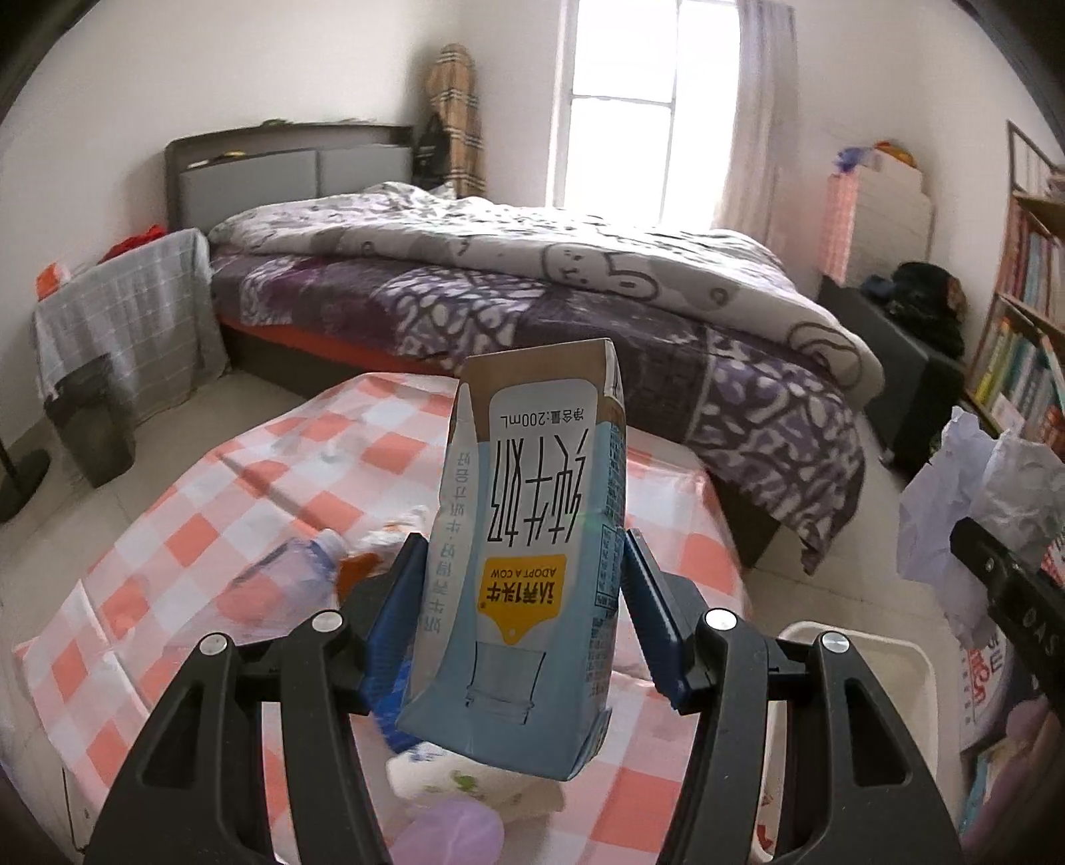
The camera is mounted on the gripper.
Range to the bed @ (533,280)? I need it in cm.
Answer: 66.4
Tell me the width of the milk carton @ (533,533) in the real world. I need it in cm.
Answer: 5.0
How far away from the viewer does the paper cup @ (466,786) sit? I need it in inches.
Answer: 5.7
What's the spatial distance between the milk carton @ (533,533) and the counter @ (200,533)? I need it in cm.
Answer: 38.7
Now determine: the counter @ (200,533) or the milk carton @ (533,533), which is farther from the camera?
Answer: counter
